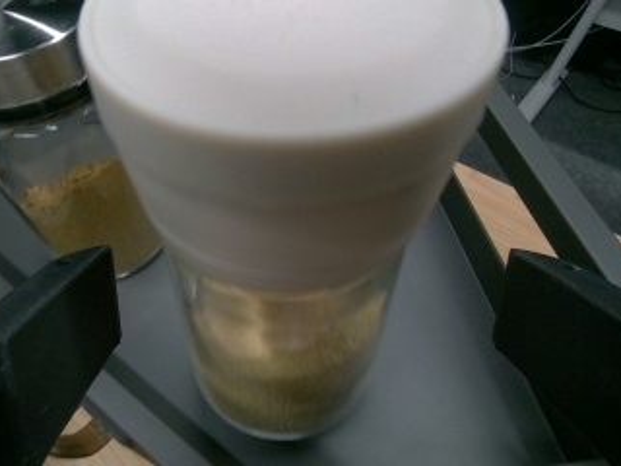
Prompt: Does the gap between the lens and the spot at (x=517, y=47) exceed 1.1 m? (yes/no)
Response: Yes

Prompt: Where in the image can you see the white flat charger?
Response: I can't find the white flat charger in this picture.

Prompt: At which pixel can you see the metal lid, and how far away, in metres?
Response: (x=2, y=61), 0.13 m

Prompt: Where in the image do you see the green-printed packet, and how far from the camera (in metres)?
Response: I can't find the green-printed packet in this picture.

